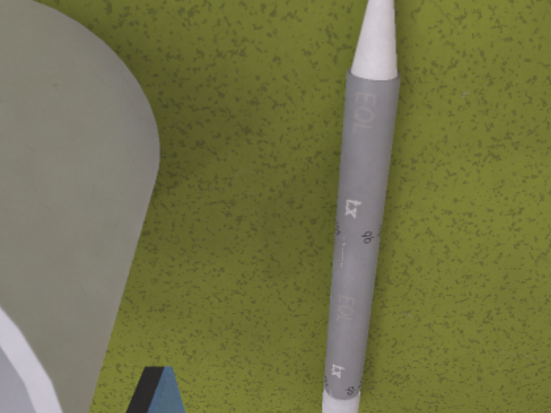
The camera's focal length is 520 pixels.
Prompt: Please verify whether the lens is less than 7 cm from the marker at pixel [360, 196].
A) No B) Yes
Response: A

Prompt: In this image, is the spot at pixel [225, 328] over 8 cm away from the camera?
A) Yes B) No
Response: A

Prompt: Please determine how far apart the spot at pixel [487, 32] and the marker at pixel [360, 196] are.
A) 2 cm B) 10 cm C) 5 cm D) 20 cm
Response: C

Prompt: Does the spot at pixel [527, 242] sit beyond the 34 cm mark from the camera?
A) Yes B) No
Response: B

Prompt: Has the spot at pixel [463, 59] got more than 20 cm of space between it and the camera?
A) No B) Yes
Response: A

